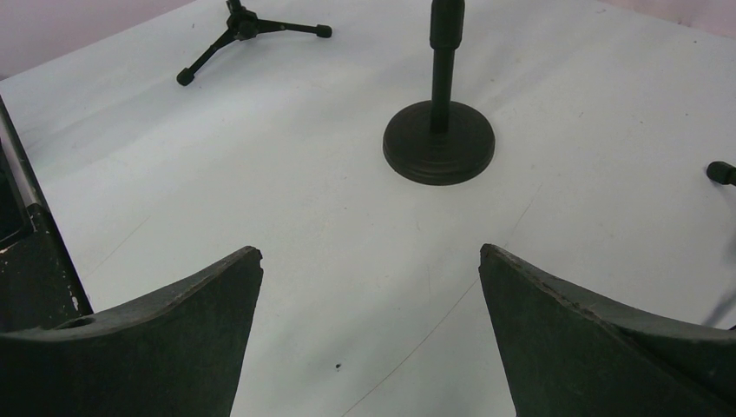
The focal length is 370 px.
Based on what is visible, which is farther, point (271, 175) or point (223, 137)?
point (223, 137)

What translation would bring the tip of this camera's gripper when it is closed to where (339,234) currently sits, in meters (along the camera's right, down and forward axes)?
(-0.026, 0.004, 0.173)

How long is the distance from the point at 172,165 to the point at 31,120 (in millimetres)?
243

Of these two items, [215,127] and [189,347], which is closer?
[189,347]

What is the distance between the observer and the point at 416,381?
0.809 feet

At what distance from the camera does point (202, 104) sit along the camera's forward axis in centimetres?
45.7

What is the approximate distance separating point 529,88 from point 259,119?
1.007 ft

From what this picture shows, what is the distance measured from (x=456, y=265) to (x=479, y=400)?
0.317ft

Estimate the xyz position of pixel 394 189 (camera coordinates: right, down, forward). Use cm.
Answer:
(2.2, -1.9, 34.7)

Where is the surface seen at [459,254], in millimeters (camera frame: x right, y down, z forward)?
(71, 35, 301)

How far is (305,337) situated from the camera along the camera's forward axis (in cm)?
27.1

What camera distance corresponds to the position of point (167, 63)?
1.722 feet

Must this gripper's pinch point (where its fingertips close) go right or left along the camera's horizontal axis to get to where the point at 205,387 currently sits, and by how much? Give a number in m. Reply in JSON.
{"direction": "left", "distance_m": 0.043}

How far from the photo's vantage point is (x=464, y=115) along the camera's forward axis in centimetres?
37.5

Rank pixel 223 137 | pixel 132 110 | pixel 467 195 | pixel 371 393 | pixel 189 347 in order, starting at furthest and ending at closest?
pixel 132 110
pixel 223 137
pixel 467 195
pixel 371 393
pixel 189 347

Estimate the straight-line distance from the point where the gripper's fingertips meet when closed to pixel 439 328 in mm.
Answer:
144

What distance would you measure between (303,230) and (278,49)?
0.314 metres

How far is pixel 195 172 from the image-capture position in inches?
15.20

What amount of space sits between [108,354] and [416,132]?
1.096 feet

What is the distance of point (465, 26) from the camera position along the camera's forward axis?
20.07 inches

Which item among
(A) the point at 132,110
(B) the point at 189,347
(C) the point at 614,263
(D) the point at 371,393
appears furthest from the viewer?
(A) the point at 132,110

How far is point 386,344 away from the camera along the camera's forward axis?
0.263 metres

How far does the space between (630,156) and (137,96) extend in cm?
57.1

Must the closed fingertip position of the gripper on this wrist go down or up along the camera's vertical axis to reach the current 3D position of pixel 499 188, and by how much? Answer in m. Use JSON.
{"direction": "up", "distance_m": 0.036}

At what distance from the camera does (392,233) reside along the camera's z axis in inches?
12.52

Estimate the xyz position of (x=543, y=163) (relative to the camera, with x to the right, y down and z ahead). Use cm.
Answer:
(16.2, -4.3, 34.9)
